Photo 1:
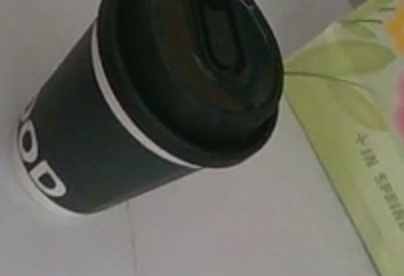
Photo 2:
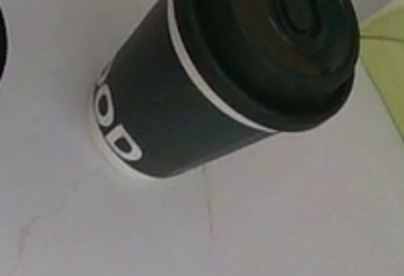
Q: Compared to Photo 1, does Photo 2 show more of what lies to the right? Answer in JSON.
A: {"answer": "no"}
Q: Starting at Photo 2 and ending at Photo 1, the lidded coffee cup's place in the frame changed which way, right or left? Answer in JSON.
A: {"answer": "left"}
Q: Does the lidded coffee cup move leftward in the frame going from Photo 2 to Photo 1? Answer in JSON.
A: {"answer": "yes"}
